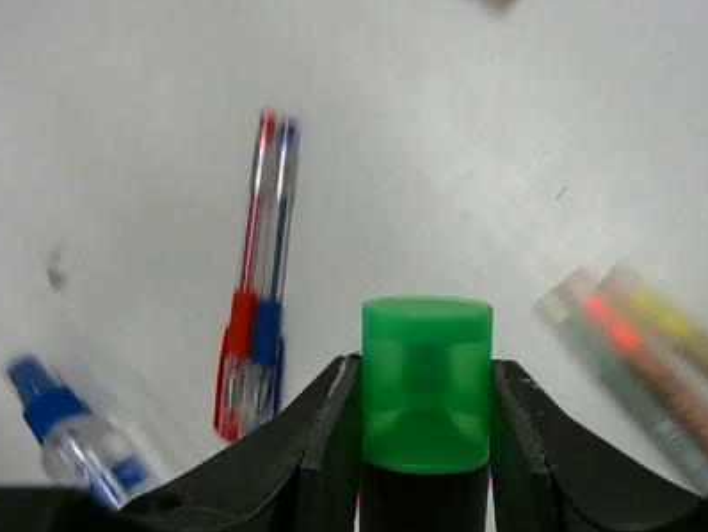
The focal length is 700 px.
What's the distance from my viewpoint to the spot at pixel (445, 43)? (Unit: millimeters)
325 mm
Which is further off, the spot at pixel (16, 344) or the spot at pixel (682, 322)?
The spot at pixel (16, 344)
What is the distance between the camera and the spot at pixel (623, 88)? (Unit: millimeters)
298 mm
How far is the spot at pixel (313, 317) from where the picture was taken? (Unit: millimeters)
308 mm
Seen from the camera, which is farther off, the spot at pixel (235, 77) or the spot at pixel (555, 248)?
The spot at pixel (235, 77)
